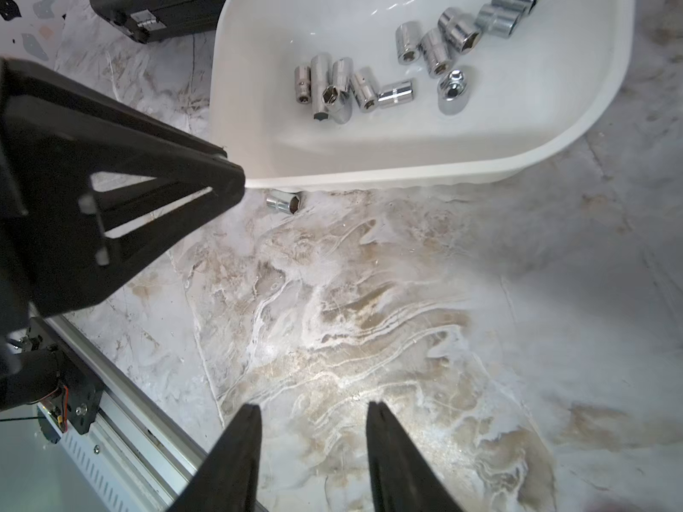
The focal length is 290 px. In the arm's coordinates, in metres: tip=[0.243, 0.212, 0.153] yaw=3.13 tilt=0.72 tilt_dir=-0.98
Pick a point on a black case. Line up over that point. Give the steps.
Black case: at (148, 20)
Spot straight below the gripper: (398, 346)
Offset right in the picture: about -0.254 m
Offset up in the picture: about 0.318 m
Picture right, in the arm's axes = (cos(yaw), sin(yaw)) = (cos(3.13), sin(3.13)) = (-1.000, 0.012)
Picture up, in the arm's axes = (-sin(yaw), cos(yaw)) = (-0.012, -1.000)
Move = offset right * picture right + offset up * picture up = -0.254 * (-1.000, 0.012) + 0.318 * (-0.012, -1.000) = (0.250, -0.321) m
Target = tip + move = (0.243, 0.212) + (0.250, -0.321) = (0.493, -0.109) m
Length of the move = sqrt(0.250^2 + (-0.321)^2) = 0.407 m
Already lined up (within 0.02 m)? 0.407 >= 0.02, so no
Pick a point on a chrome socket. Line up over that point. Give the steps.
Chrome socket: at (456, 22)
Spot straight below the gripper: (398, 346)
Offset right in the picture: about 0.049 m
Offset up in the picture: about 0.214 m
Picture right, in the arm's axes = (cos(yaw), sin(yaw)) = (cos(3.13), sin(3.13)) = (-1.000, 0.012)
Picture up, in the arm's axes = (-sin(yaw), cos(yaw)) = (-0.012, -1.000)
Move = offset right * picture right + offset up * picture up = 0.049 * (-1.000, 0.012) + 0.214 * (-0.012, -1.000) = (-0.052, -0.213) m
Target = tip + move = (0.243, 0.212) + (-0.052, -0.213) = (0.191, -0.001) m
Length of the move = sqrt((-0.052)^2 + (-0.213)^2) = 0.219 m
Already lined up (within 0.02 m)? 0.219 >= 0.02, so no
